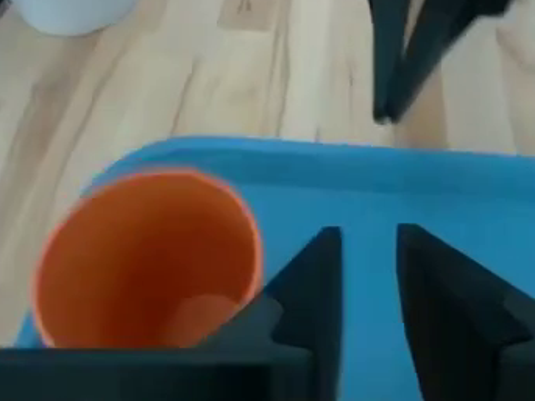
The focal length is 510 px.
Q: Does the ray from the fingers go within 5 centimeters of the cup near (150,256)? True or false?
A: False
